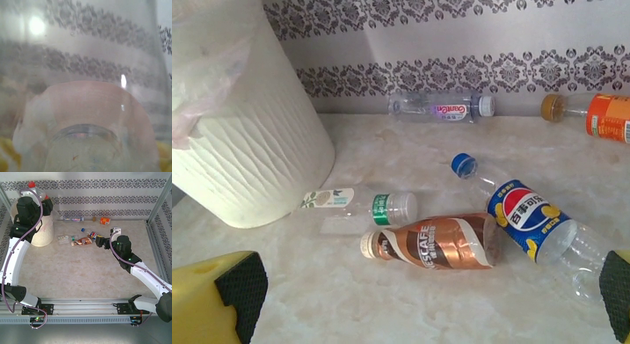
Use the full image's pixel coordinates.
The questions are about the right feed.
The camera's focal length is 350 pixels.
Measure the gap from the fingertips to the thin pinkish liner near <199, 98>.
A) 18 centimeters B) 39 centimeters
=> B
